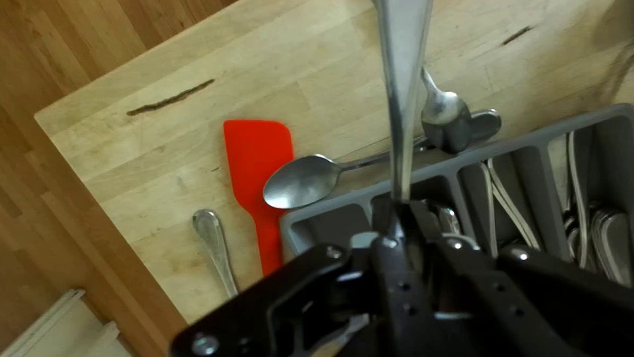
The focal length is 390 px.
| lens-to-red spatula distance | 12.9 inches. |
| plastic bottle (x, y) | Plastic bottle not found. |
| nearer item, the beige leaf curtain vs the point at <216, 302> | No beige leaf curtain visible. |
